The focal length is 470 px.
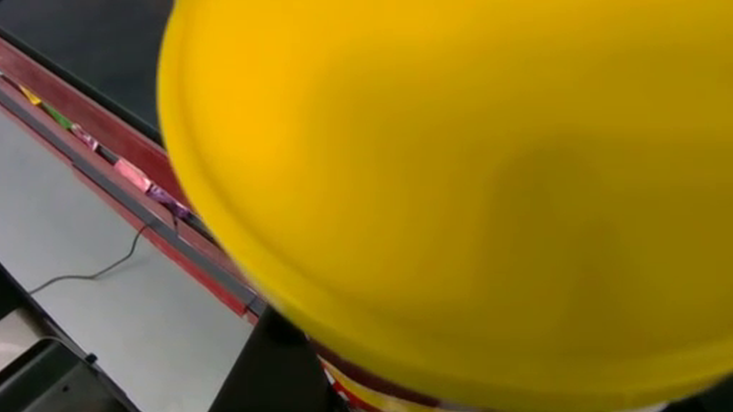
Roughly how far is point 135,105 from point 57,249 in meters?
1.369

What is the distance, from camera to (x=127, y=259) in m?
1.472

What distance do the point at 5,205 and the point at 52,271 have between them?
33.8 cm

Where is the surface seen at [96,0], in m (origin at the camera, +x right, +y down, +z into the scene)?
(-0.285, -0.217, 0.520)

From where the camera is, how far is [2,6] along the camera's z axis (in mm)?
540

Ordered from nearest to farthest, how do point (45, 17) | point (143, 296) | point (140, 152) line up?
1. point (140, 152)
2. point (45, 17)
3. point (143, 296)

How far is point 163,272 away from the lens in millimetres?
1426

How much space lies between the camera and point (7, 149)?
174.5 cm

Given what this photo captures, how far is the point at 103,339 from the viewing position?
4.493ft

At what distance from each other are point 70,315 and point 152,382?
1.189ft

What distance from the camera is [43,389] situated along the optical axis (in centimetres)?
44.1

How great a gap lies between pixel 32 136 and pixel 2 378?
5.270 feet

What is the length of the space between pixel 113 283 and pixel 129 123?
1.227 m

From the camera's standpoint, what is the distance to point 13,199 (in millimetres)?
1636

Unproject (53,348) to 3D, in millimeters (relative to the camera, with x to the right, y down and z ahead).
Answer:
(-296, 135, 457)

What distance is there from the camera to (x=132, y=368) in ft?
4.310

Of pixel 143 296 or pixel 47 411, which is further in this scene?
pixel 143 296

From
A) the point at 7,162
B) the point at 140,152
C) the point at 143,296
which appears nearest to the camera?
the point at 140,152

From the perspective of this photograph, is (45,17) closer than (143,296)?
Yes

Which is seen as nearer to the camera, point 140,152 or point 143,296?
point 140,152

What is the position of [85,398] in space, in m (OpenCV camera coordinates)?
(-0.258, 0.177, 0.440)

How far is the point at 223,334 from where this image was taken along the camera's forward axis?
128.9 cm

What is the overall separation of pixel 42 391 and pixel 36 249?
1320 millimetres
